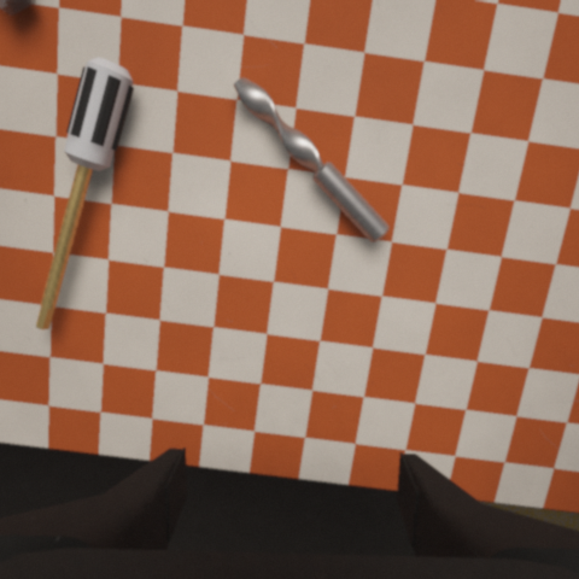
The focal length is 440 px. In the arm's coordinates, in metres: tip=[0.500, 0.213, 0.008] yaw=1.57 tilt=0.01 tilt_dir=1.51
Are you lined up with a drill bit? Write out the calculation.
Drill bit: pixel (311, 161)
Spot straight below the gripper: (292, 357)
Offset right in the image ≈ 0.007 m
Offset up in the image ≈ 0.088 m
Image right, in the arm's axes = (cos(yaw), sin(yaw)) = (cos(1.57), sin(1.57)) = (0.001, 1.000)
Image up, in the arm's axes = (-sin(yaw), cos(yaw)) = (-1.000, 0.001)
Move = offset right × image right + offset up × image up = 0.007 × (0.001, 1.000) + 0.088 × (-1.000, 0.001) = (-0.088, 0.007) m
Target = tip + move = (0.500, 0.213) + (-0.088, 0.007) = (0.412, 0.220) m
Distance to move = √((-0.088)² + 0.007²) = 0.088 m
Lined up (within 0.02 m)? 0.088 ≥ 0.02, so no
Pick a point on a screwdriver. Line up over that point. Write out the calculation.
Screwdriver: pixel (89, 153)
Spot straight below the gripper: (292, 357)
Offset right in the image ≈ -0.080 m
Offset up in the image ≈ 0.089 m
Image right, in the arm's axes = (cos(yaw), sin(yaw)) = (cos(1.57), sin(1.57)) = (0.001, 1.000)
Image up, in the arm's axes = (-sin(yaw), cos(yaw)) = (-1.000, 0.001)
Move = offset right × image right + offset up × image up = -0.080 × (0.001, 1.000) + 0.089 × (-1.000, 0.001) = (-0.089, -0.080) m
Target = tip + move = (0.500, 0.213) + (-0.089, -0.080) = (0.411, 0.133) m
Distance to move = √((-0.089)² + (-0.080)²) = 0.120 m
Lined up to begin with (within 0.02 m)? 0.120 ≥ 0.02, so no
